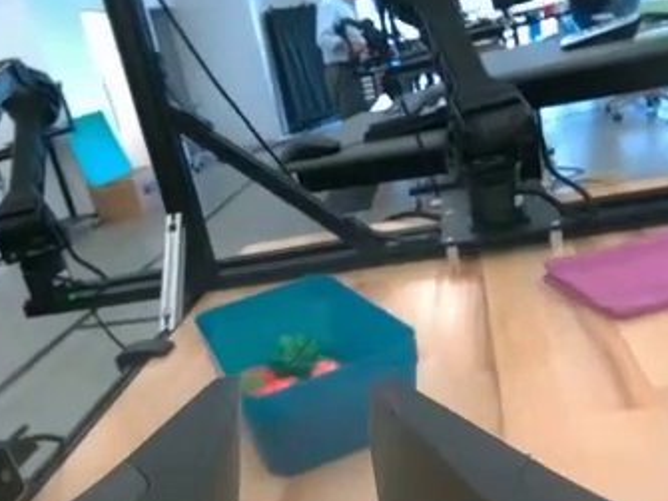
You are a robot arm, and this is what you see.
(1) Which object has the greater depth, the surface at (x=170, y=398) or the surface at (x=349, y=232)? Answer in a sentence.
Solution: The surface at (x=349, y=232) is further.
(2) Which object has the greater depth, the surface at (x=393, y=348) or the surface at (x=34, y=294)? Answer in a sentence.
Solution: The surface at (x=34, y=294) is further.
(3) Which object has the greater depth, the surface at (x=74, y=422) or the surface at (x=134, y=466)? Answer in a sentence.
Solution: The surface at (x=74, y=422) is further.
